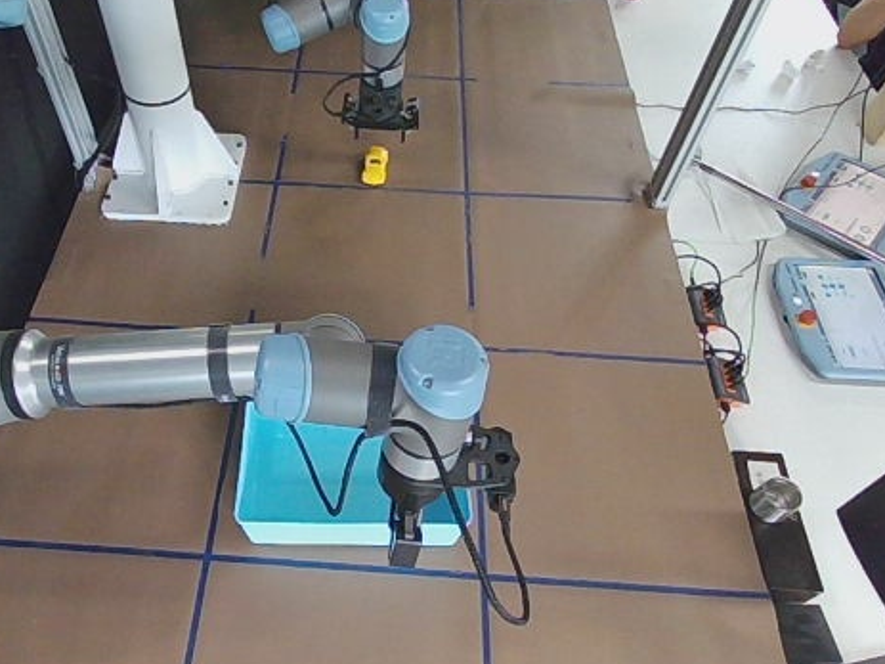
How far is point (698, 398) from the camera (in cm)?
118.2
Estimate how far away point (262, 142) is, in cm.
156.4
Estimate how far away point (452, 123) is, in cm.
159.5
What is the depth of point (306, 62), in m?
1.725
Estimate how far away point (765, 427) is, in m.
1.265
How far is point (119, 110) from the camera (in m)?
1.376
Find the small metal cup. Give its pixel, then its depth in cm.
(775, 498), 108.7 cm
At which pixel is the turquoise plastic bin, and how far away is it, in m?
(299, 485), 1.073 m
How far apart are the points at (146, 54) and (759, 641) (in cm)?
129.4
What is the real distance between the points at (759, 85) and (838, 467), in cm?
114.3
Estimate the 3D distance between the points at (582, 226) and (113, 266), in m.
0.921
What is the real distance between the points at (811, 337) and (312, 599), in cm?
107.0
